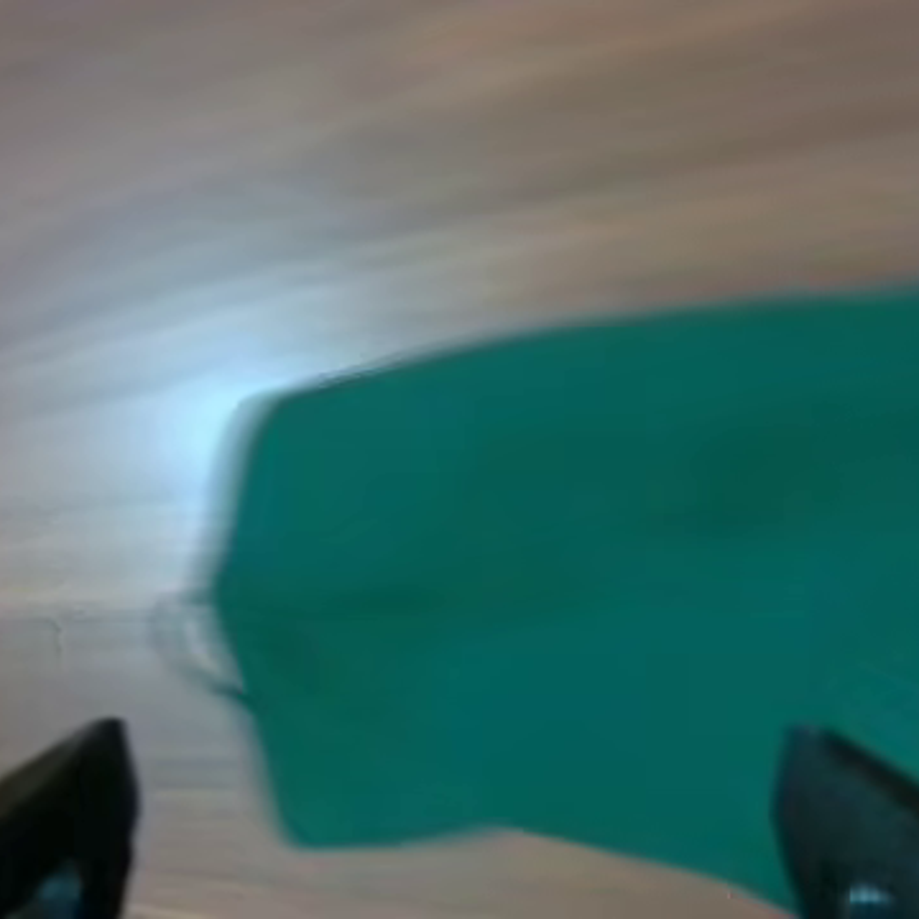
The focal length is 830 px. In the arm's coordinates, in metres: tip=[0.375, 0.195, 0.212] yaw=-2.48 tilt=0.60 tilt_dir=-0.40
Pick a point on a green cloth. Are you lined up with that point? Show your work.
Green cloth: pixel (894, 514)
Where the gripper would land, going straight down: (666, 601)
Error right in the picture ≈ 0.079 m
Error up in the picture ≈ 0.033 m
Picture right, in the arm's axes = (cos(yaw), sin(yaw)) = (cos(-2.48), sin(-2.48)) = (-0.789, -0.614)
Picture up, in the arm's axes = (-sin(yaw), cos(yaw)) = (0.614, -0.789)
Move = error right * picture right + error up * picture up = 0.079 * (-0.789, -0.614) + 0.033 * (0.614, -0.789) = (-0.042, -0.075) m
Target = tip + move = (0.375, 0.195) + (-0.042, -0.075) = (0.333, 0.120) m
Length of the move = sqrt((-0.042)^2 + (-0.075)^2) = 0.086 m
Lined up (within 0.02 m)? 0.086 >= 0.02, so no
